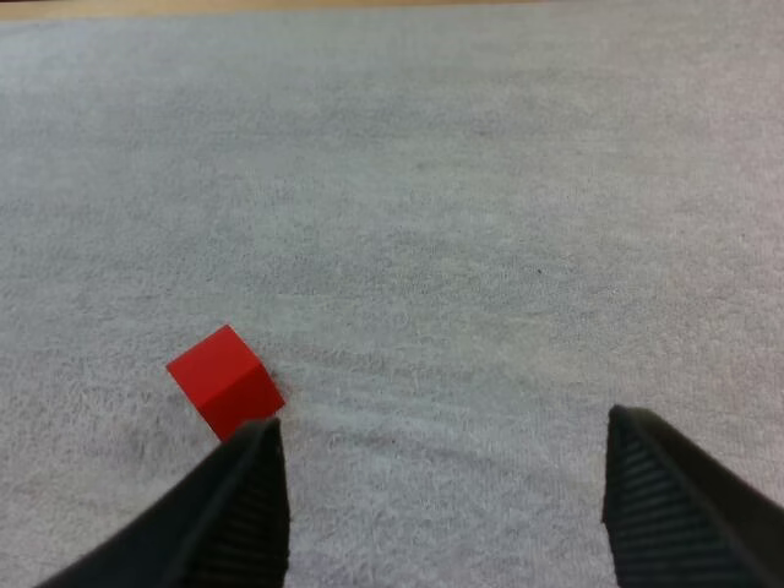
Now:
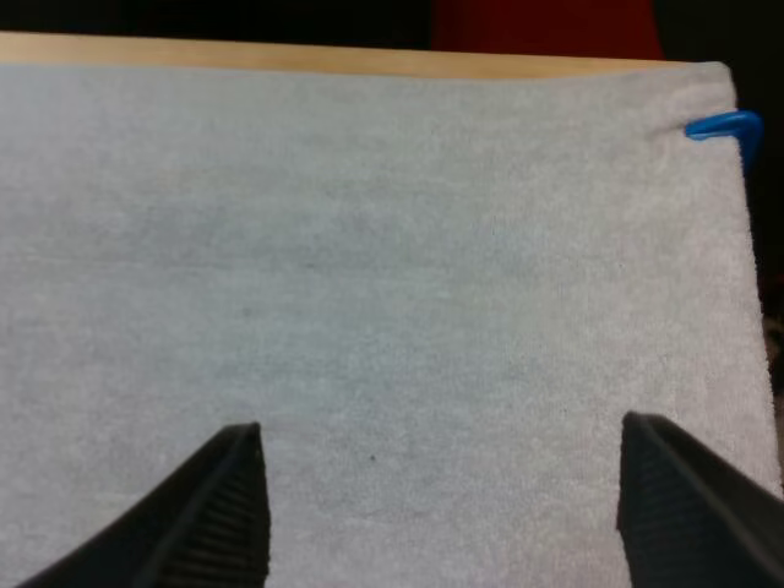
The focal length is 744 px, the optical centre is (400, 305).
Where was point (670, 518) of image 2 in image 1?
on the gripper
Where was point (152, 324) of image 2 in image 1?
[336, 176]
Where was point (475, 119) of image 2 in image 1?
[644, 24]
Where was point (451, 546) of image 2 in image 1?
[623, 336]
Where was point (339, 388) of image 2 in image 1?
[509, 219]
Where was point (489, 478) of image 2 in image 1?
[662, 285]
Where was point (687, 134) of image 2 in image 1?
out of view
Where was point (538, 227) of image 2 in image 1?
[710, 98]
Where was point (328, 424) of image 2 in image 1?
[498, 245]
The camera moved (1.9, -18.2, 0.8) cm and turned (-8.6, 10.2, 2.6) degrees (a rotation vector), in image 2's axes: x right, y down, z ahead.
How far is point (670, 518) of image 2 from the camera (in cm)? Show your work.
Match in image 1: it moves with the camera, so can't triangulate
Estimated depth ≈ 9.9 cm
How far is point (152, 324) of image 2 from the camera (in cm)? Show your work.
Match in image 1: (336, 176)
Lens distortion: small
Without the rotation = (336, 176) rotated by (8.6, -10.2, -2.6) degrees = (185, 57)
Disparity in y = 57 - 324 = -267 px
Pixels from centre = 57 - 305 = -248 px
Depth = (focal length × move down - pixels from centre × move ahead) / disparity = (744 × (-18.2) - (-248) × 0.8) / (-267) = (-13540.8 - (-198.4)) / (-267) = -13342.4 / (-267) = 50.0 cm
